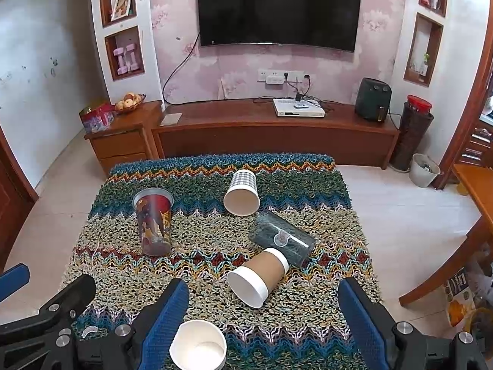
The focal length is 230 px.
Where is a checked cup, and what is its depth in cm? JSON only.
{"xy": [242, 192], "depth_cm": 47.6}
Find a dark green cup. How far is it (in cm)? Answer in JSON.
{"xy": [282, 236], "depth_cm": 40.9}
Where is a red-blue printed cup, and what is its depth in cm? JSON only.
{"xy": [154, 223], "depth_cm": 41.9}
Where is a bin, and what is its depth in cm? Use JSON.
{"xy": [423, 169], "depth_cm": 155.9}
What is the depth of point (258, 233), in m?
0.43
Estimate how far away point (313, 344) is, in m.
0.34
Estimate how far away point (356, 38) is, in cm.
133.9
